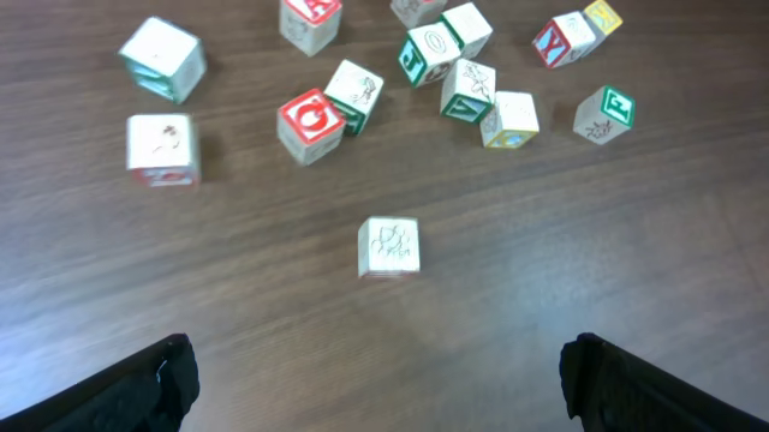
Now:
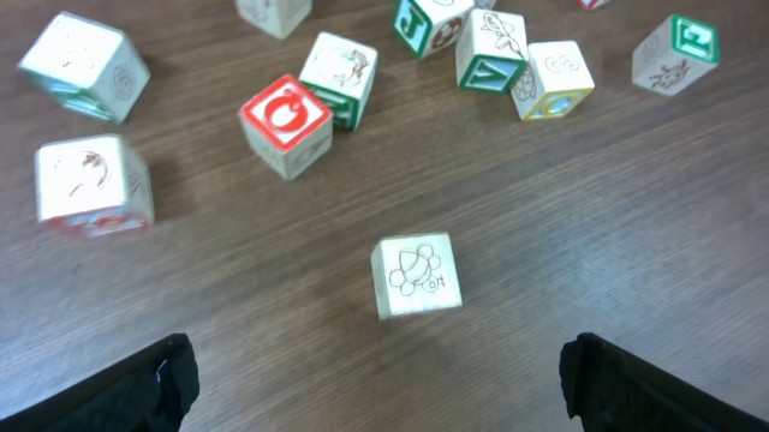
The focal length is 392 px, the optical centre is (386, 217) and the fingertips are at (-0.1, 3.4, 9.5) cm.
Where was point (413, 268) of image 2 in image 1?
[389, 240]
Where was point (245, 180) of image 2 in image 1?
[270, 161]
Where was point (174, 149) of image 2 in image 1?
[219, 130]
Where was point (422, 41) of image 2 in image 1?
[418, 75]
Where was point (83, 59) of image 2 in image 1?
[167, 54]
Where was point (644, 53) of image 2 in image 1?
[584, 109]
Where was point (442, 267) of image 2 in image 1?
[410, 242]
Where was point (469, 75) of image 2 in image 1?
[449, 106]
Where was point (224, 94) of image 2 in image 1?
[260, 92]
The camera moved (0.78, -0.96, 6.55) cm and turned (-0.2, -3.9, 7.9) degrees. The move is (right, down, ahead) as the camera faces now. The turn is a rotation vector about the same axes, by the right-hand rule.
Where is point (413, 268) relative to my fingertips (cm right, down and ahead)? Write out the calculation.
Match in image 1: (389, 240)
Lens distortion: small
Without the rotation = (389, 240) rotated by (0.2, 3.9, -7.9) degrees = (419, 236)
Parallax in y = 236 - 268 = -32 px
Pixels from centre = 236 - 217 = 19 px
Depth = (focal length * move down - pixels from centre * move ahead) / parallax = (392 * (-0.96) - 19 * 6.55) / (-32) = (-376.32 - 124.45) / (-32) = -500.77 / (-32) = 15.6 cm
Right of the camera = (x - centre x) * depth / focal length = (413 - 386) * 15.6 / 392 = 1.1 cm
Down from the camera = (y - centre y) * depth / focal length = (268 - 217) * 15.6 / 392 = 2.0 cm
Offset = (right, down, depth) - fingertips = (1.1, 2.0, 15.6) - (-0.1, 3.4, 9.5) = (1.2, -1.4, 6.1) cm
Between the fingers? no
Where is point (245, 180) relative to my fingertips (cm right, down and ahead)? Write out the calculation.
Match in image 1: (270, 161)
Lens distortion: small
Without the rotation = (270, 161) rotated by (0.2, 3.9, -7.9) degrees = (292, 175)
Parallax in x = 292 - 245 = 47 px
Pixels from centre = 292 - 386 = -94 px
Depth = (focal length * move right - pixels from centre * move ahead) / parallax = (392 * 0.78 - (-94) * 6.55) / 47 = (305.76 - (-615.7)) / 47 = 921.46 / 47 = 19.6 cm
Right of the camera = (x - centre x) * depth / focal length = (245 - 386) * 19.6 / 392 = -7.1 cm
Down from the camera = (y - centre y) * depth / focal length = (180 - 217) * 19.6 / 392 = -1.9 cm
Offset = (right, down, depth) - fingertips = (-7.1, -1.9, 19.6) - (-0.1, 3.4, 9.5) = (-7.0, -5.3, 10.1) cm
Between the fingers? no
